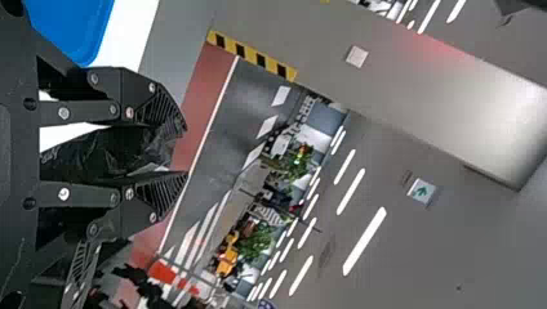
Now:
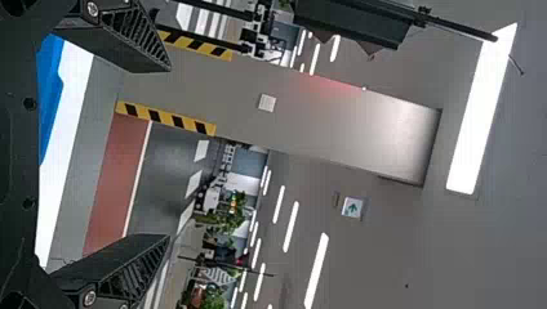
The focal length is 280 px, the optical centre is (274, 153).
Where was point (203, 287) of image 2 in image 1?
[255, 222]
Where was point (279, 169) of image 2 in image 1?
[354, 132]
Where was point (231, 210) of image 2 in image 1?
[296, 161]
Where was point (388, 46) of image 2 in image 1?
[541, 6]
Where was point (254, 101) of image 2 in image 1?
[343, 51]
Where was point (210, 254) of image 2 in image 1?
[268, 195]
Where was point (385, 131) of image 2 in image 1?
[491, 116]
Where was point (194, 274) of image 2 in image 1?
[250, 209]
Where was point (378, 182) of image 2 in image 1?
[462, 172]
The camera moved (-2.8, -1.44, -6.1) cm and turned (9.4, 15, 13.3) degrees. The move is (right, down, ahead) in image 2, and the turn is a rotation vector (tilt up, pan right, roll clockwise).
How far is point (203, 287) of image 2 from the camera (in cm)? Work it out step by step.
In image 1: (255, 222)
Lens distortion: small
Without the rotation = (255, 222) rotated by (-9.4, -15, -13.3) degrees = (200, 290)
Shift in x = 200 − 203 = -3 px, too small to triangulate
Estimated depth ≈ 678.1 cm
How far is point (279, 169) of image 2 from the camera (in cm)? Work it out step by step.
In image 1: (354, 132)
Lens distortion: small
Without the rotation = (354, 132) rotated by (-9.4, -15, -13.3) degrees = (278, 169)
Shift in x = 278 − 279 = -1 px, too small to triangulate
Estimated depth ≈ 645.8 cm
